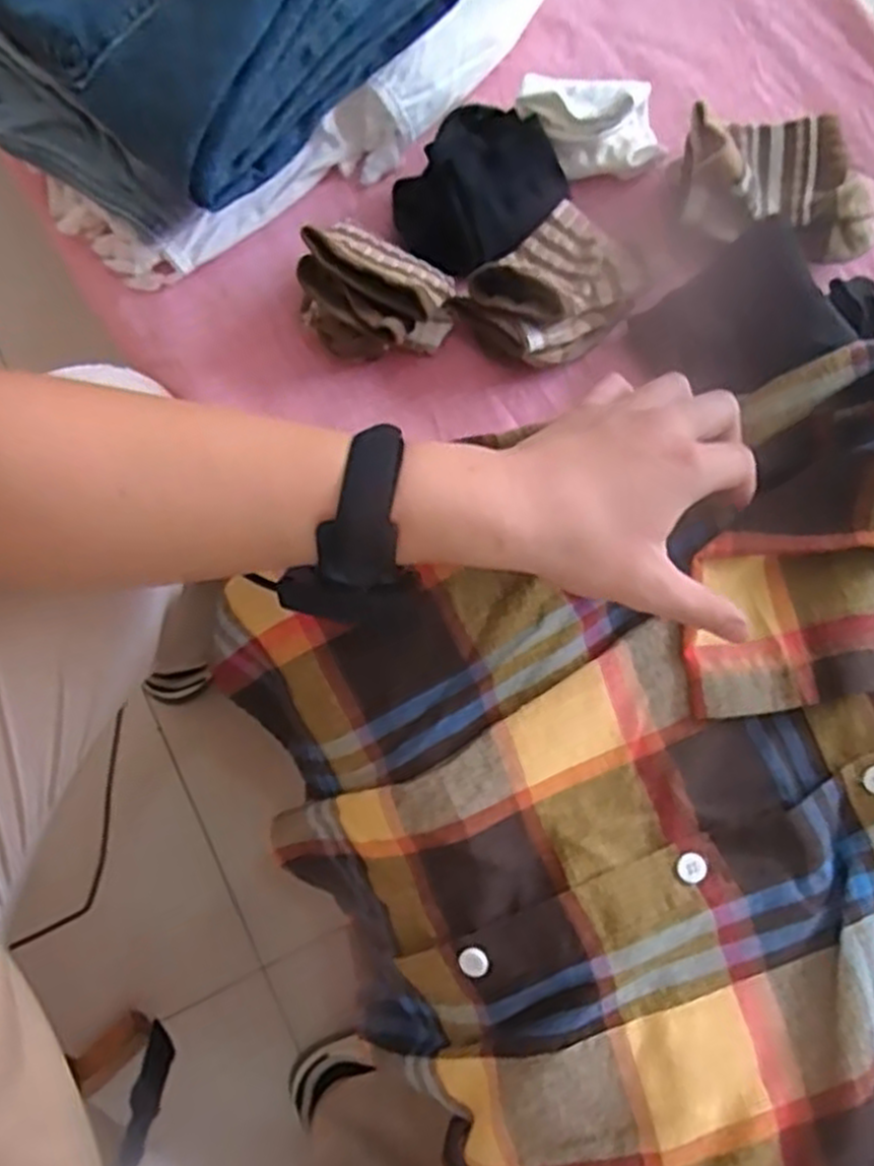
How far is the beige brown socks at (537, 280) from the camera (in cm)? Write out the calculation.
Endpoints: (483, 349), (617, 243)
Physical size: about 10.4 cm
Apparent size = sqrt((617 - 483)^2 + (349 - 243)^2) = 171 px
Focal length: about 800 px
Distance = focal length * physical size / apparent size = 800 * 10.4 / 171 = 48.7 cm
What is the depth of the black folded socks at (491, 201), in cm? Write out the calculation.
Endpoints: (402, 248), (537, 117)
Physical size: about 11.9 cm
Apparent size = sqrt((537 - 402)^2 + (248 - 117)^2) = 188 px
Distance = focal length * physical size / apparent size = 800 * 11.9 / 188 = 50.6 cm
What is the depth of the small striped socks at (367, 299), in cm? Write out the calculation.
Endpoints: (301, 289), (456, 289)
Physical size: about 9.1 cm
Apparent size = 456 - 301 = 155 px
Distance = focal length * physical size / apparent size = 800 * 9.1 / 155 = 47.0 cm
